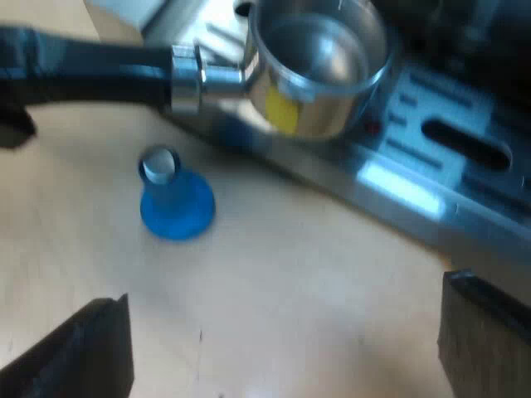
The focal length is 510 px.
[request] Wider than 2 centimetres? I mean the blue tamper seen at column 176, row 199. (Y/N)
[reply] Y.
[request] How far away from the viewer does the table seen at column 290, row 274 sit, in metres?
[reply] About 0.341 metres.
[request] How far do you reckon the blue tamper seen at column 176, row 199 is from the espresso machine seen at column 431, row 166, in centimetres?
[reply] About 15.7 centimetres.
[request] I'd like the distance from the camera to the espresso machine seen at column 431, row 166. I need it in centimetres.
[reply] About 30.5 centimetres.
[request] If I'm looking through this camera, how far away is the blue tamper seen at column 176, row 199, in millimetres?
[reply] About 314 millimetres.
